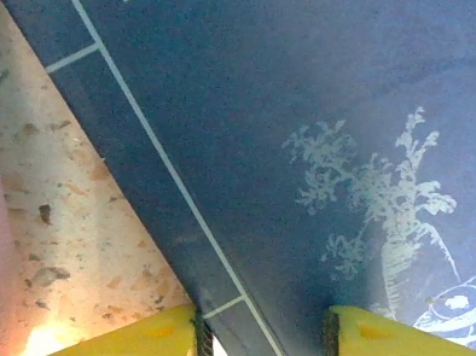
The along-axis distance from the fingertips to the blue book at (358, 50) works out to 0.9 centimetres.
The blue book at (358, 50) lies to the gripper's right.
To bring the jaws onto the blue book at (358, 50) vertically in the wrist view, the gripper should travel 5.4 centimetres up.
